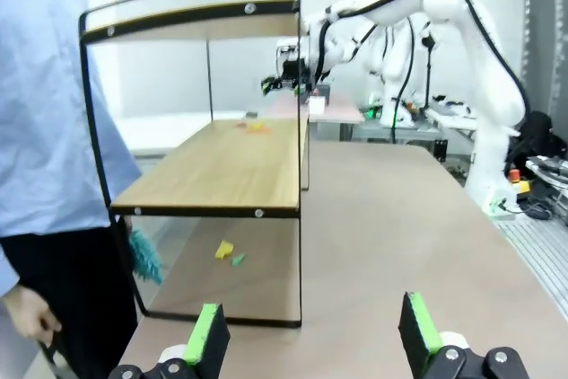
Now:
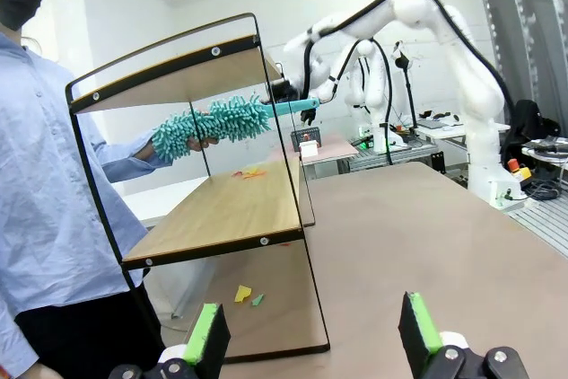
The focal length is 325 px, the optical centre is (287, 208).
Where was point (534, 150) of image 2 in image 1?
[538, 166]
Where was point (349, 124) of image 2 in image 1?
[361, 88]
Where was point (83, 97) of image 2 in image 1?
[96, 30]
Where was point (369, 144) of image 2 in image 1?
[376, 114]
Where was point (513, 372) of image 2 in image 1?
on the gripper
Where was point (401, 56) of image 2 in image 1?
[429, 36]
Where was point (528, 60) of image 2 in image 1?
[553, 75]
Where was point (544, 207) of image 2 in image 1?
[534, 226]
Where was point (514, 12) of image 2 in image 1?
[551, 26]
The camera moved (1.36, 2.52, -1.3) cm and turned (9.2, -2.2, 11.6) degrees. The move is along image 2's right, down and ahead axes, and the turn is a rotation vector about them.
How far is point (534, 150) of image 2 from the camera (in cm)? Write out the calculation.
Match in image 1: (538, 166)
Lens distortion: too large to triangulate
Estimated depth ≈ 99.7 cm
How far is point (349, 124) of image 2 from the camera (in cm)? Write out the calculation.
Match in image 1: (361, 88)
Lens distortion: too large to triangulate
Estimated depth ≈ 336.3 cm
